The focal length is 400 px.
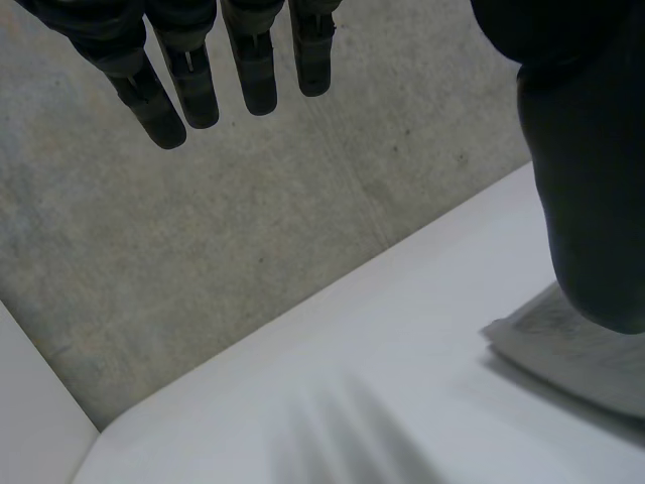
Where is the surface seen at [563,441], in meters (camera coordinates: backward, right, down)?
(-0.220, 0.135, 0.110)

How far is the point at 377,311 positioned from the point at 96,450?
0.447 metres

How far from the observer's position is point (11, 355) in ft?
1.776

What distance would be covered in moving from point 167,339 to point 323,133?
43.4cm

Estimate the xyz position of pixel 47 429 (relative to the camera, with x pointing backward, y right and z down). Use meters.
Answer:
(-0.523, -0.368, 0.245)

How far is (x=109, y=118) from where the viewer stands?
604mm

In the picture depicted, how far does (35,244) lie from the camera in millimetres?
596

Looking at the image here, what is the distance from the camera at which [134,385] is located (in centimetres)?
64.3

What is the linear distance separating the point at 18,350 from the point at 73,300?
0.094m

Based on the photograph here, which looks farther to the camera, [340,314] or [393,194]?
[393,194]

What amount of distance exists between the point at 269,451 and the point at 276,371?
0.142 meters

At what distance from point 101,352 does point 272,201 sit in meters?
0.368

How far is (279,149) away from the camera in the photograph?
67.0 cm

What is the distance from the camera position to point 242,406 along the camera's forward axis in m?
0.456

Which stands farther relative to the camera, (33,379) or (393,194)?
(393,194)

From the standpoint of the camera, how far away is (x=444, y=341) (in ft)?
1.233

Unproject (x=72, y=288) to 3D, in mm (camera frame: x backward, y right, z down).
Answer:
(-612, -392, 68)

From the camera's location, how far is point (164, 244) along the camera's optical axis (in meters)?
0.638

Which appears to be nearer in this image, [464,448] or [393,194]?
[464,448]

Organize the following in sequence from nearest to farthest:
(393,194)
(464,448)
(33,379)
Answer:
(464,448), (33,379), (393,194)

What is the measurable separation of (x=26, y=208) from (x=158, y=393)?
13.76 inches

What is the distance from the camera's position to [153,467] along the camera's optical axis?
42.9 centimetres

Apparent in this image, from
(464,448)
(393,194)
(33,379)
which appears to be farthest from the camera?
(393,194)
